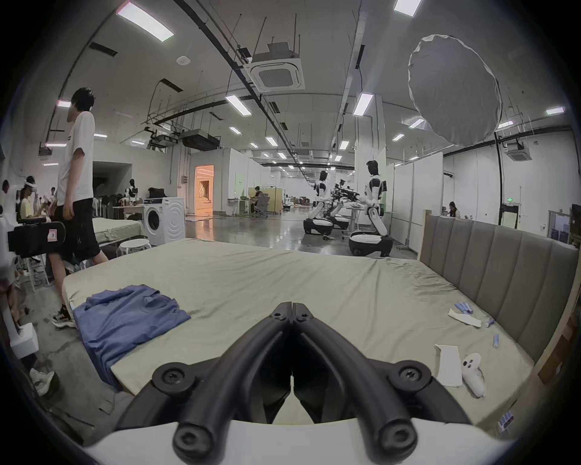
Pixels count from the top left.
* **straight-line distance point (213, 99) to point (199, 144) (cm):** 207
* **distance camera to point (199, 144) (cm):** 618
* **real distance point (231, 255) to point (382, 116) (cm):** 718
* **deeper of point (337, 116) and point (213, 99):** point (337, 116)
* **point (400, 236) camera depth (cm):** 341
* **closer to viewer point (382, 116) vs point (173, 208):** point (173, 208)
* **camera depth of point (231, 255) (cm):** 105
